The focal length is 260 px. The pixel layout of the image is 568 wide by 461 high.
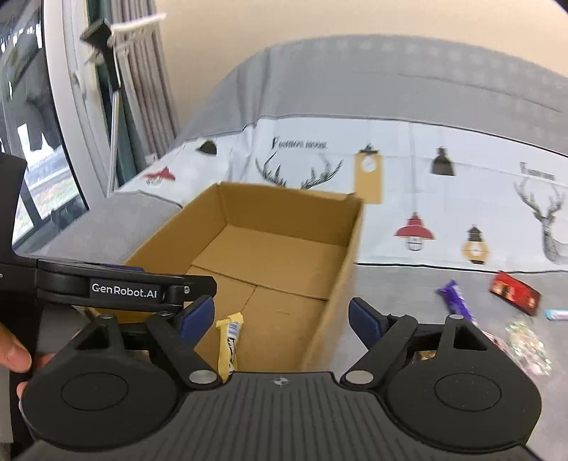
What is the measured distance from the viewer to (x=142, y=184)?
0.464 m

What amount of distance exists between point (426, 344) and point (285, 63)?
72.1 centimetres

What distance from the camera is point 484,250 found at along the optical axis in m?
0.420

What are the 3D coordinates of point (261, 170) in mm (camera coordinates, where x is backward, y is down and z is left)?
(-583, -157, 51)

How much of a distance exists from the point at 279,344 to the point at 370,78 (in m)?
0.600

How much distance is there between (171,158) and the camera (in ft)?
1.850

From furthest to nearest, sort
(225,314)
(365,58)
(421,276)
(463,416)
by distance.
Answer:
(365,58) > (421,276) > (225,314) > (463,416)

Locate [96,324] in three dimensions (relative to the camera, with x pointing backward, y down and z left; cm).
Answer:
(-7.3, 3.0, 6.6)

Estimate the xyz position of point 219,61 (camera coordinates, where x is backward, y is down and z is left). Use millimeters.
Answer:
(-790, -653, 234)

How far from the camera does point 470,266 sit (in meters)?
0.416

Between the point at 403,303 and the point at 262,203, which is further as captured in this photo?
the point at 262,203

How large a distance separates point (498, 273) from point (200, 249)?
581 mm

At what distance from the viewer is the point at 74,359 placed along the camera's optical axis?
51 millimetres

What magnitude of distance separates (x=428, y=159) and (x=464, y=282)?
0.877 feet

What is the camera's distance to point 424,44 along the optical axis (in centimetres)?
46.9

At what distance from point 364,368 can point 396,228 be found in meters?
0.473

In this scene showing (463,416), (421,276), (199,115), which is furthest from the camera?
(199,115)

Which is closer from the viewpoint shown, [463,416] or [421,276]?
[463,416]

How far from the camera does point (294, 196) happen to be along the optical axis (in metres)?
0.452

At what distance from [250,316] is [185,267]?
0.523ft

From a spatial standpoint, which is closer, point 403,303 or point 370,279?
point 403,303

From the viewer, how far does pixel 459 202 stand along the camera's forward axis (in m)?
0.461

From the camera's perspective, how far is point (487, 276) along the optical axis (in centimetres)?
39.0
